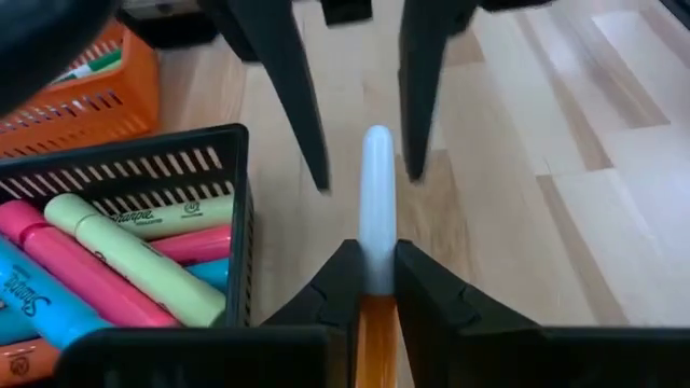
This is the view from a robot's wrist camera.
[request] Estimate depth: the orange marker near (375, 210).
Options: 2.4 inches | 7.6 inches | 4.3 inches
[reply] 4.3 inches
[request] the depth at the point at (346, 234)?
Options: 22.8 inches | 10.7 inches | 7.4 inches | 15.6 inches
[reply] 7.4 inches
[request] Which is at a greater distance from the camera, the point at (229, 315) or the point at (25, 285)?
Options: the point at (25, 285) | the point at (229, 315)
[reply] the point at (25, 285)
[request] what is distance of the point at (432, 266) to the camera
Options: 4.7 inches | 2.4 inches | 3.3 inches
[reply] 3.3 inches
